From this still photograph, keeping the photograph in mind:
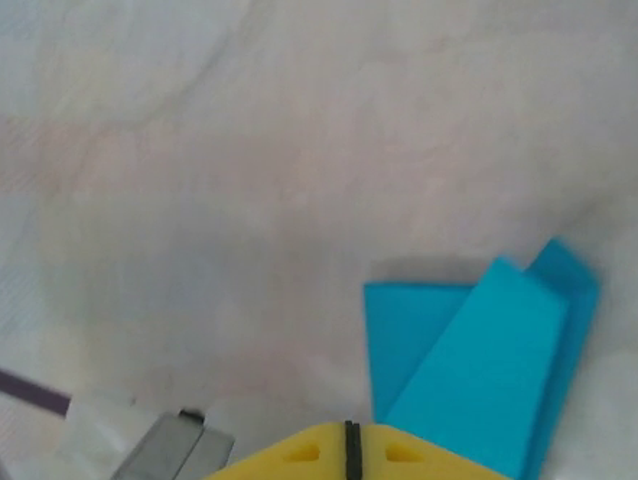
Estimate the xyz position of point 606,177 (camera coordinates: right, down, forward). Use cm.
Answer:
(6.7, -1.5, 12.8)

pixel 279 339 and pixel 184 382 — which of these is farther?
pixel 184 382

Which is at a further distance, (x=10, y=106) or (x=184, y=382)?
(x=10, y=106)

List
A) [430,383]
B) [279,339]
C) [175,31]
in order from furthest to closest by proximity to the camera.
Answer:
[175,31]
[279,339]
[430,383]

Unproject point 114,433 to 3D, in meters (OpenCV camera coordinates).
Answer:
(-0.057, 0.054, 0.159)

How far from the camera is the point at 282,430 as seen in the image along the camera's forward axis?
22.9 cm

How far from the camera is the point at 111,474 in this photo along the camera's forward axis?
0.475ft

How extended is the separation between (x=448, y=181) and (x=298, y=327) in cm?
8.7

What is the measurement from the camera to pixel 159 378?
1.017ft

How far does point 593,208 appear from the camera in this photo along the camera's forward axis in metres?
0.13

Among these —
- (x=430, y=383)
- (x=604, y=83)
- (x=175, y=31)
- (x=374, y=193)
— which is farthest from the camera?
(x=175, y=31)

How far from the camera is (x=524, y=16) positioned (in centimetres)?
14.1

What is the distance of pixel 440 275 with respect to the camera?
166 millimetres

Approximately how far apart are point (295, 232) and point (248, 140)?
0.05 meters

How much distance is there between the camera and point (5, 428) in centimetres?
57.5

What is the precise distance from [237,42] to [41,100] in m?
0.27

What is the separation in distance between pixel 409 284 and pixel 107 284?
0.793 feet

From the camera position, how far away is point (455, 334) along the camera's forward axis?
0.484ft

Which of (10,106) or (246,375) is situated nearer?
(246,375)

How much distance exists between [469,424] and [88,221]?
11.89 inches

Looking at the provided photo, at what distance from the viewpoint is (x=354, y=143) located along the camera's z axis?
18.9 centimetres

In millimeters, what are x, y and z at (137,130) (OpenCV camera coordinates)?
(-98, -59, 313)

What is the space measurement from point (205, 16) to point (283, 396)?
0.17 meters
